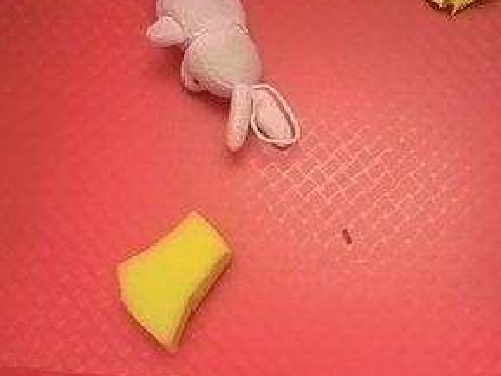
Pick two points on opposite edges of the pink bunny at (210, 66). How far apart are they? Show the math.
Physical size: about 4.0 cm
Edges: (185, 85), (250, 38)
Size in the image = sqrt((250 - 185)^2 + (85 - 38)^2) = 80 px
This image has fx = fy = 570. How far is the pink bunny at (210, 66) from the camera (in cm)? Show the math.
Distance = focal length * physical size / size in the image = 570 * 4.0 / 80 = 28.5 cm
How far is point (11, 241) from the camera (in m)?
0.292
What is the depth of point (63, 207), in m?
0.293
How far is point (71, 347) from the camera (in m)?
0.287
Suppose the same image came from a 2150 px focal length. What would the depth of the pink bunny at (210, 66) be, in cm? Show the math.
Distance = focal length * physical size / size in the image = 2150 * 4.0 / 80 = 107.5 cm
